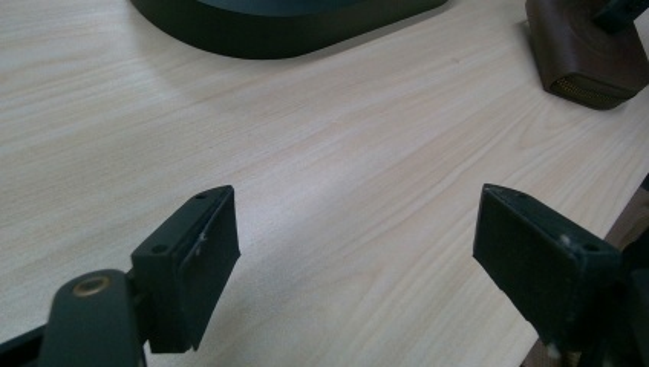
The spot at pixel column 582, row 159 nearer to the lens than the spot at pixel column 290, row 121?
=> No.
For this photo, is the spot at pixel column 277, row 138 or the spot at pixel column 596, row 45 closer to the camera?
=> The spot at pixel column 277, row 138.
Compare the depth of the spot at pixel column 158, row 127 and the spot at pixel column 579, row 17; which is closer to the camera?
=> The spot at pixel column 158, row 127.
